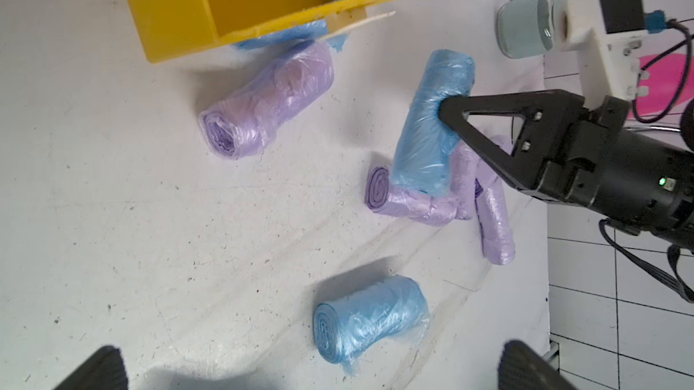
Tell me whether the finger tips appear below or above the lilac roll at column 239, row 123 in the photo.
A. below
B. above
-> A
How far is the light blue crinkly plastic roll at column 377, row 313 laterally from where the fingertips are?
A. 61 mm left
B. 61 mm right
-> B
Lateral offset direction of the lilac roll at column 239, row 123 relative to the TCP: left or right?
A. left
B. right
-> A
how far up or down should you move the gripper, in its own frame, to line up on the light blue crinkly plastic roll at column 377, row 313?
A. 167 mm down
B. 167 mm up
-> A
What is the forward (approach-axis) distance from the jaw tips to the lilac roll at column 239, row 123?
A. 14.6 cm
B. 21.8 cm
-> A
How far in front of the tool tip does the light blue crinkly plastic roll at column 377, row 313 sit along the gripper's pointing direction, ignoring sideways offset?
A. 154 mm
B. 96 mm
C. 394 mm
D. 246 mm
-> A
